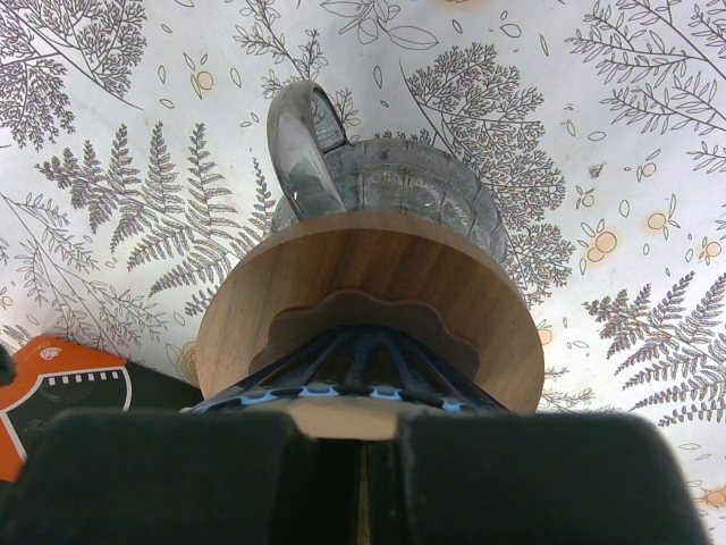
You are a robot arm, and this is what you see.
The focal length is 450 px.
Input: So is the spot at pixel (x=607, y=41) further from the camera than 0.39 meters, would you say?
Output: no
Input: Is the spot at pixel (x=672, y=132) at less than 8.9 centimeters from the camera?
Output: no
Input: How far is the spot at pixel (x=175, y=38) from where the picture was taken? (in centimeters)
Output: It's roughly 19 centimeters from the lens.
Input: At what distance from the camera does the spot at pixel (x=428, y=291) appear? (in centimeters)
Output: Roughly 11 centimeters from the viewpoint.
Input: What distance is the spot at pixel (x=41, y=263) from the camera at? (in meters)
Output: Looks like 0.24 meters.
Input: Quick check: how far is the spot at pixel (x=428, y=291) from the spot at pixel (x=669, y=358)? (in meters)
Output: Looks like 0.21 meters.
